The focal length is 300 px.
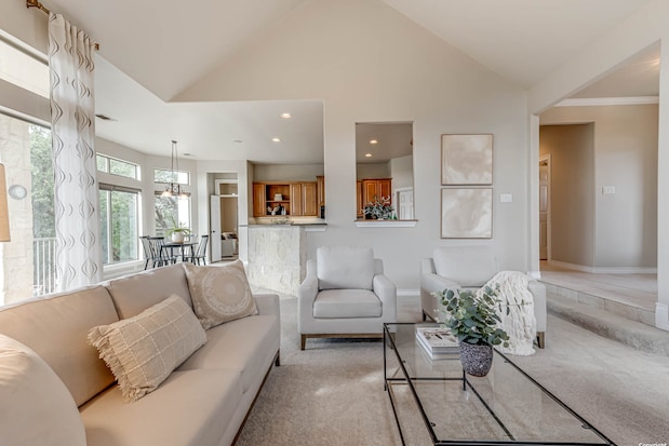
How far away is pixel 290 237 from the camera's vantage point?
4.61 metres

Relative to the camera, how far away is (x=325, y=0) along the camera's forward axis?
13.5 feet

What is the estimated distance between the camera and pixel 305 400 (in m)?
1.82

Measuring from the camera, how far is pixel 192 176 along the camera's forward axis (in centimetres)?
790

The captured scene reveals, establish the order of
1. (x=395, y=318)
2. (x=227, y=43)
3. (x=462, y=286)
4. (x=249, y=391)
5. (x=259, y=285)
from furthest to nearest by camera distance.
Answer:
(x=259, y=285), (x=227, y=43), (x=462, y=286), (x=395, y=318), (x=249, y=391)

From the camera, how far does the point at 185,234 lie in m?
6.02

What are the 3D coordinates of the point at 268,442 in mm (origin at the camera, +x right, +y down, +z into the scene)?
(-329, 1102, 1477)

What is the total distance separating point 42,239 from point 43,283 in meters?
0.56

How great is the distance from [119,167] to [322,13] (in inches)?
212

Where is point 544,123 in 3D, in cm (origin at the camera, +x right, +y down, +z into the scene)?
(327, -155, 456)

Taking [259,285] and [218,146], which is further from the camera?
[218,146]

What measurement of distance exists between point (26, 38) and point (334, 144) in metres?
3.09

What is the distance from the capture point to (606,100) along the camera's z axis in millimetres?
4327

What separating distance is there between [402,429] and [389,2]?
15.9 ft

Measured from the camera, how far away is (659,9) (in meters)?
2.46

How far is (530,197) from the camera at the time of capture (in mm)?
4180

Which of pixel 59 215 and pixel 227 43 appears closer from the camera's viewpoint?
pixel 59 215

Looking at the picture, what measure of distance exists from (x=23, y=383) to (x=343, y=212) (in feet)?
12.2

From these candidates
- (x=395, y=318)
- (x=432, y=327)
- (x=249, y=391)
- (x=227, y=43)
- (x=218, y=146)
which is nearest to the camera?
(x=249, y=391)

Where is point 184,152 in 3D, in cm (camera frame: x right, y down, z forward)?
(-360, -168, 715)

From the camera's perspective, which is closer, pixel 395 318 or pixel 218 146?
pixel 395 318

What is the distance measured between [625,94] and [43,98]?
275 inches

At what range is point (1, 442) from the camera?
0.60 metres
